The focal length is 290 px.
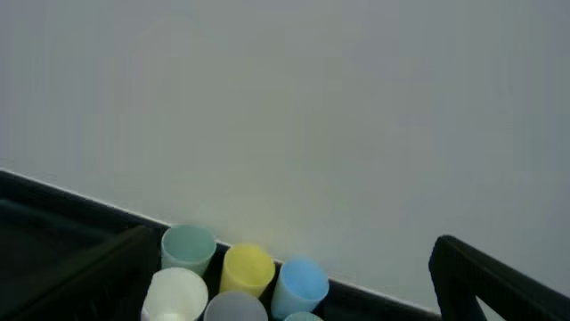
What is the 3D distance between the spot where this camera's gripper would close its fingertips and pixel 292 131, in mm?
308

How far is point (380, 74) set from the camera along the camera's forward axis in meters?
0.357

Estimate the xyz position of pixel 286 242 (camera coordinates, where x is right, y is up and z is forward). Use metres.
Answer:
(0.012, -0.127, 0.450)

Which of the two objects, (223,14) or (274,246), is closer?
(223,14)

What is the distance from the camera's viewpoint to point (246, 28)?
1.174 ft

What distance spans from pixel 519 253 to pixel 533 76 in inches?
10.17

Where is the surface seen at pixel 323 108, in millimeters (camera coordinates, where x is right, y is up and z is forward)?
(59, 69, 379)

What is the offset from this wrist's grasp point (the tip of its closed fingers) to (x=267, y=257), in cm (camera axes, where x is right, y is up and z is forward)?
(-1.7, -11.0, 34.3)

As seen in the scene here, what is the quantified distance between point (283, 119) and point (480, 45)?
25.0 cm

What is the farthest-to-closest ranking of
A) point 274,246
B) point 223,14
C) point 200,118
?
1. point 274,246
2. point 200,118
3. point 223,14

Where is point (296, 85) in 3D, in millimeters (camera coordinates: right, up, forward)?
(23, 98, 373)

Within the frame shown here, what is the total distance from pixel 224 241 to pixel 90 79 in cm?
31.1

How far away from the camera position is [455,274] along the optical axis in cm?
7.6

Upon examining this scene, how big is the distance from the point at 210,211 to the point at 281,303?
0.562 feet

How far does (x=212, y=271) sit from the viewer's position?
0.463 meters

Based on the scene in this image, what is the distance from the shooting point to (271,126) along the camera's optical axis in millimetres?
395

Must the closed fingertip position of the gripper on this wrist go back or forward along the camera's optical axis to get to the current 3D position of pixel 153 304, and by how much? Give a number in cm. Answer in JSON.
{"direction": "forward", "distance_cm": 24.3}

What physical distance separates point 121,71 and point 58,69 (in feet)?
0.323

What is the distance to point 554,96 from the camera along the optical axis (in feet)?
1.137

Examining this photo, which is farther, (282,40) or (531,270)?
(531,270)

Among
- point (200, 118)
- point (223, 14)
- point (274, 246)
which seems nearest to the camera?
point (223, 14)

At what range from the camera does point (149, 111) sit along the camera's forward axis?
41.1cm

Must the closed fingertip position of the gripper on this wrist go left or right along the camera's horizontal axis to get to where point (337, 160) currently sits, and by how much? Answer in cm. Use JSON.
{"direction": "right", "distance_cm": 8.1}

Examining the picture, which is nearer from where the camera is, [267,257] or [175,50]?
[175,50]

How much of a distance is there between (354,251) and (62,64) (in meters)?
0.505

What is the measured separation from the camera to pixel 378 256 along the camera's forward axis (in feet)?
1.458

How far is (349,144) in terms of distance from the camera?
39.1 cm
